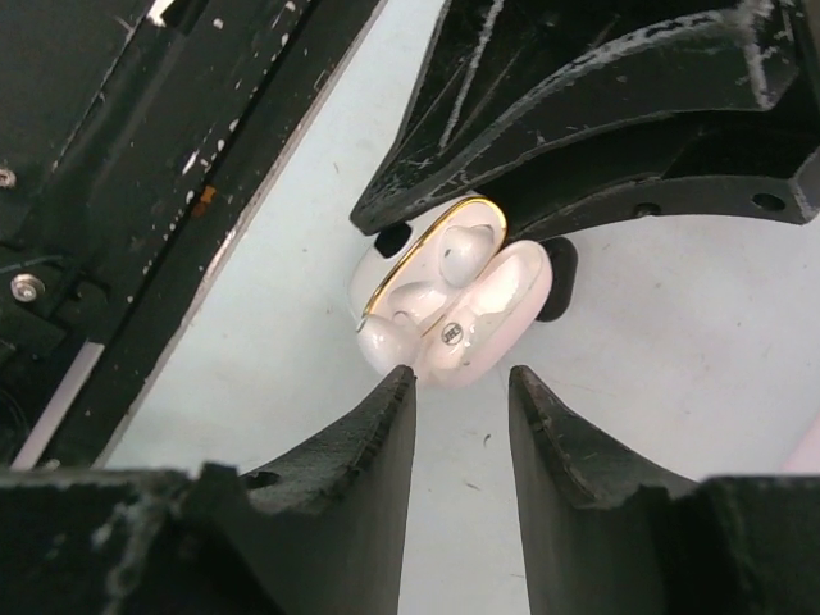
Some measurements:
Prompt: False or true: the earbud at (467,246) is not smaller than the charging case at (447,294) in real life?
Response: false

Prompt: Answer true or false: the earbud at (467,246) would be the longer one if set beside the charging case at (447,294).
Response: false

